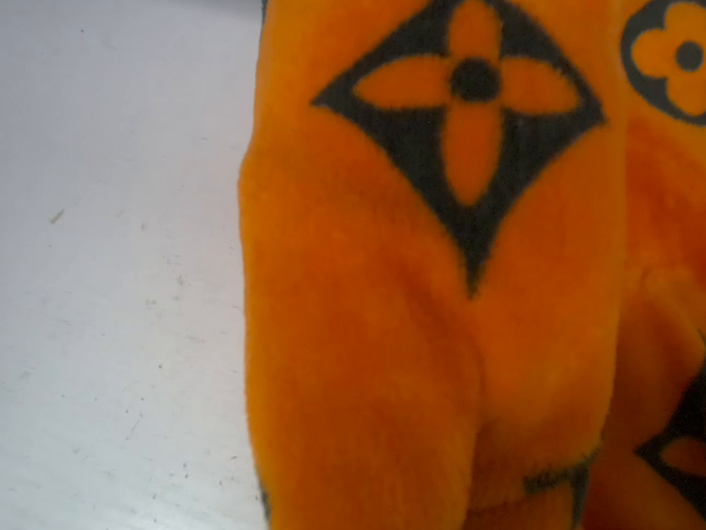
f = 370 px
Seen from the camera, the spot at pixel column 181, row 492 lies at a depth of 144 millimetres.
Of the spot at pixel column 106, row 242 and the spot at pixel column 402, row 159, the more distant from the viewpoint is the spot at pixel column 106, row 242.
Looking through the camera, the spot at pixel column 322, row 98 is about 87 millimetres away.
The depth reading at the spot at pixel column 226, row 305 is 163 millimetres.
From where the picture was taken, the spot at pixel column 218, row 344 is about 158 millimetres away.
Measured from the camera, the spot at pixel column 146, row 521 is 142 millimetres away.
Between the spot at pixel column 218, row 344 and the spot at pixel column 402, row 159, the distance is 115 millimetres.
